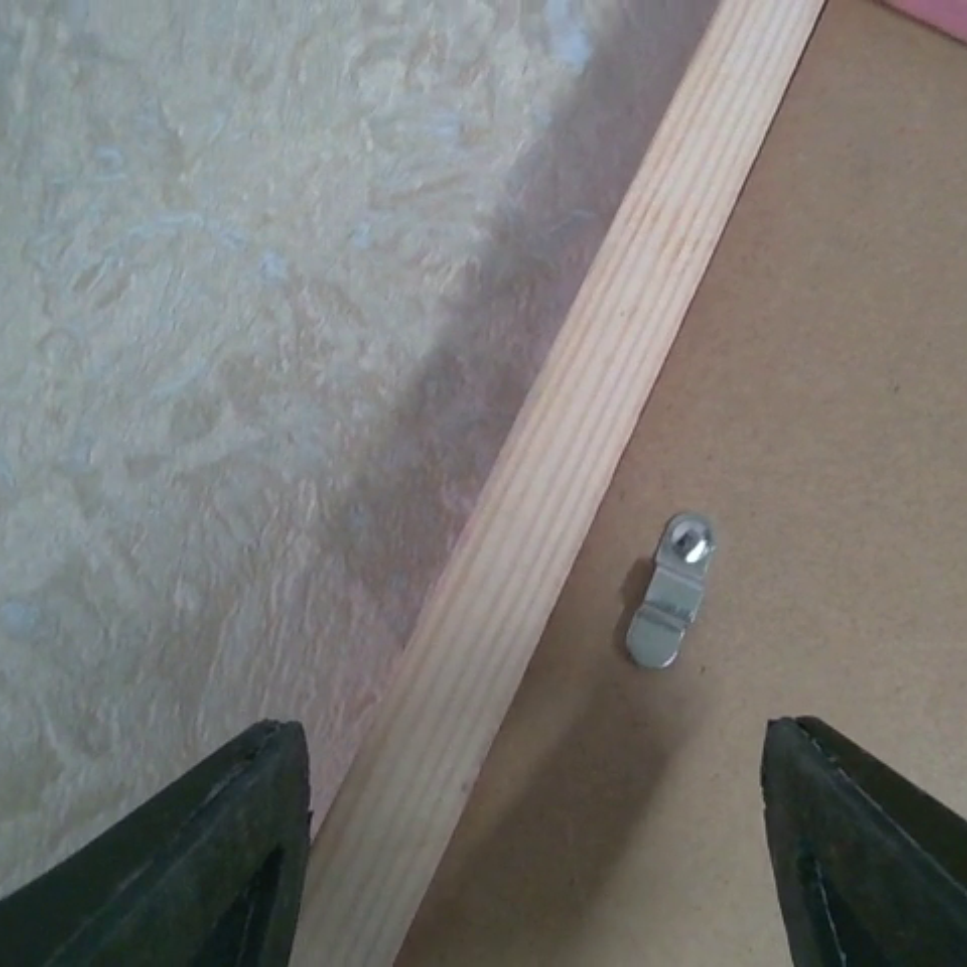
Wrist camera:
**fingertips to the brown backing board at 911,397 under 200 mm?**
yes

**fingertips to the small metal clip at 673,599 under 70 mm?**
yes

